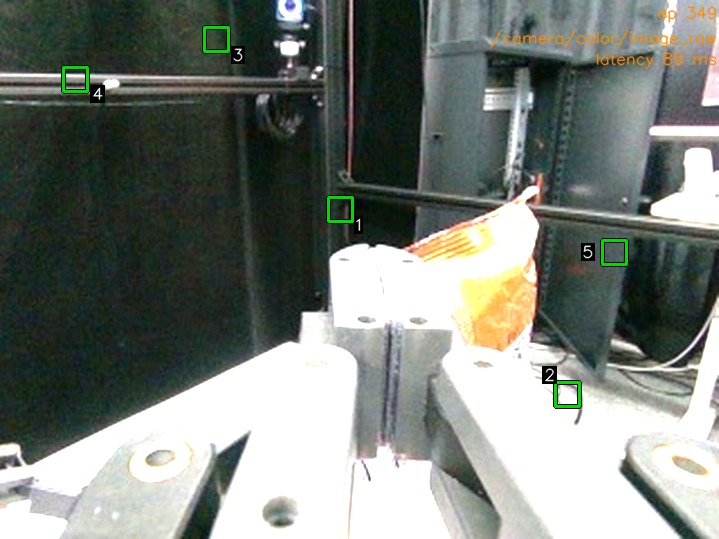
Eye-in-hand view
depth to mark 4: 0.9m.
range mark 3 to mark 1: 0.6m.
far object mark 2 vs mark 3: Mark 2.
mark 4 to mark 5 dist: 1.5m.
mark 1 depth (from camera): 1.5m.
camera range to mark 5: 1.5m.
